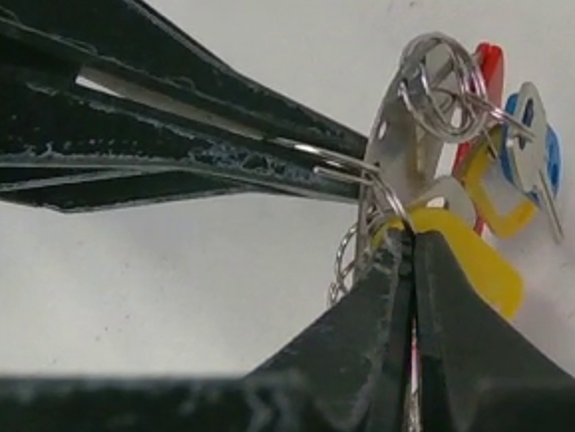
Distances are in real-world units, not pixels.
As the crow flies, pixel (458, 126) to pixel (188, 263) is one hundred eighty-five millimetres.
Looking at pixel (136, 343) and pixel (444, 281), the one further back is pixel (136, 343).
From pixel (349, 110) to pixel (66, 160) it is one hundred ninety-six millimetres.
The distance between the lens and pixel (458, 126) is one hundred sixty-three millimetres.
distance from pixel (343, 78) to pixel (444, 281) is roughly two hundred twenty-one millimetres
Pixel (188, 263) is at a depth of three hundred twenty-eight millimetres.
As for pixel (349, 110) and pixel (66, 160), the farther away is pixel (349, 110).
